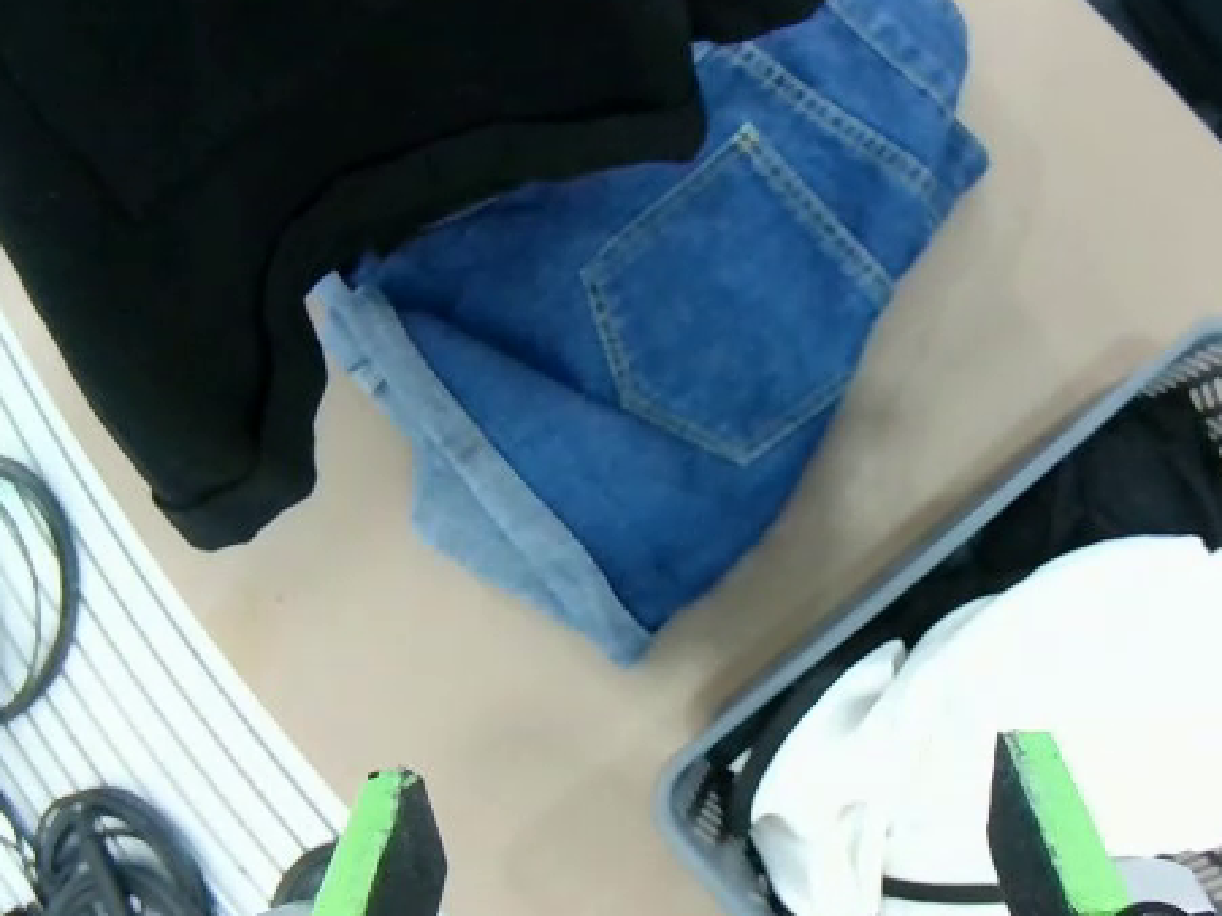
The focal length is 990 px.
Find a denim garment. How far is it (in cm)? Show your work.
Pixel: (611, 353)
Endpoints: (416, 516), (958, 123)
Size in the image = sqrt((958 - 416)^2 + (516 - 123)^2) = 669 px
Real size: about 31.3 cm
Distance from the camera = focal length * real size / size in the image = 990 * 31.3 / 669 = 46.3 cm
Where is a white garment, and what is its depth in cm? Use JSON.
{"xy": [1177, 662], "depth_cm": 34.0}
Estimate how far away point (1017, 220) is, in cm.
47.8
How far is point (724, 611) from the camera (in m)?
0.482
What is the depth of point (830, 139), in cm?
44.3
